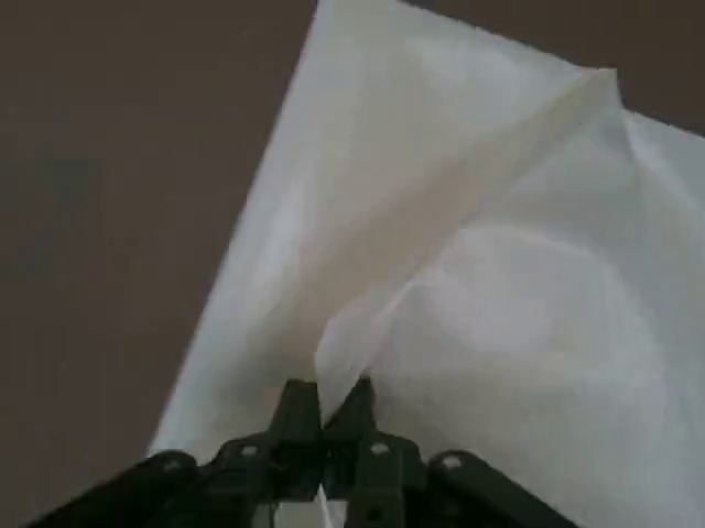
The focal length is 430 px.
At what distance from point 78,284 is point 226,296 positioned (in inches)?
3.06

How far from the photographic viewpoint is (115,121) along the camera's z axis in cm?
22.0

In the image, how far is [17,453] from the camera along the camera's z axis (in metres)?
0.205

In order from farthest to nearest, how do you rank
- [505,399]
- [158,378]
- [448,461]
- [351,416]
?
[158,378], [505,399], [351,416], [448,461]

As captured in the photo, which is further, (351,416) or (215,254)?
(215,254)

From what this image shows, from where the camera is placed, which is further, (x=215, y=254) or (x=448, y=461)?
(x=215, y=254)

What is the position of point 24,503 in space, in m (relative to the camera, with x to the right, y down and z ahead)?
(-0.158, 0.112, 0.202)

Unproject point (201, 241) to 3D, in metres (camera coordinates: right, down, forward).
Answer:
(-0.077, -0.014, 0.212)

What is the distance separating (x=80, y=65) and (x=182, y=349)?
160 mm

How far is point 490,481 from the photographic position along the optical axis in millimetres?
92

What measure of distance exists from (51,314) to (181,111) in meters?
0.121

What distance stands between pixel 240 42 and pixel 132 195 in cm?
9.8

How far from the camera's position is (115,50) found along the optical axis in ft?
0.733

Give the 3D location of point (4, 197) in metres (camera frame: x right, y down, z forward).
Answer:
(-0.181, -0.037, 0.218)

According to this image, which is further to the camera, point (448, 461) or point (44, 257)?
point (44, 257)

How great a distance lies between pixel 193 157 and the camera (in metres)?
0.217

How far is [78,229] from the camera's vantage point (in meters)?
0.215

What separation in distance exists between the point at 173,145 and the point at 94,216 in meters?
0.054

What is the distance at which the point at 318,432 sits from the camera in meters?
0.115

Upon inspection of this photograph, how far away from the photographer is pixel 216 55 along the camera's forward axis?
0.222 m

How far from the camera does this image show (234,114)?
8.59 inches

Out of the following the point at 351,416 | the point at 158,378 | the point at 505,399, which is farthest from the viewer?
the point at 158,378
